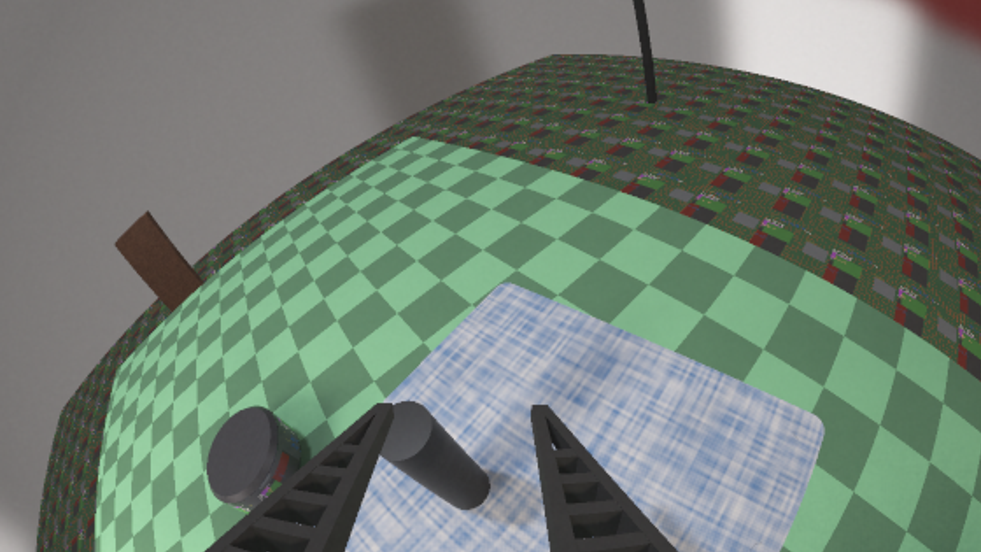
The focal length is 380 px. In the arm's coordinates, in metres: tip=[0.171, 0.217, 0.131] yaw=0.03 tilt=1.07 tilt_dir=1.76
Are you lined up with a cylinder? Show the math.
Cylinder: at (433, 458)
Where the gripper would land if it went straight down: (531, 500)
Gap right in the picture: about -0.028 m
Gap up in the picture: about 0.002 m
Picture right, in the arm's axes = (cos(yaw), sin(yaw)) = (cos(0.03), sin(0.03)) = (1.000, 0.030)
Picture up, in the arm's axes = (-sin(yaw), cos(yaw)) = (-0.030, 1.000)
Move = gap right * picture right + gap up * picture up = -0.028 * (1.000, 0.030) + 0.002 * (-0.030, 1.000) = (-0.028, 0.001) m
Target = tip + move = (0.171, 0.217) + (-0.028, 0.001) = (0.143, 0.218) m
Length of the move = sqrt((-0.028)^2 + 0.001^2) = 0.028 m
Lined up (within 0.02 m)? 0.028 >= 0.02, so no
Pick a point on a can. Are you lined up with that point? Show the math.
Can: at (251, 458)
Where the gripper would land if it went straight down: (531, 500)
Gap right in the picture: about -0.193 m
Gap up in the picture: about 0.019 m
Picture right, in the arm's axes = (cos(yaw), sin(yaw)) = (cos(0.03), sin(0.03)) = (1.000, 0.030)
Picture up, in the arm's axes = (-sin(yaw), cos(yaw)) = (-0.030, 1.000)
Move = gap right * picture right + gap up * picture up = -0.193 * (1.000, 0.030) + 0.019 * (-0.030, 1.000) = (-0.194, 0.013) m
Target = tip + move = (0.171, 0.217) + (-0.194, 0.013) = (-0.023, 0.230) m
Length of the move = sqrt((-0.194)^2 + 0.013^2) = 0.194 m
Lined up (within 0.02 m)? 0.194 >= 0.02, so no
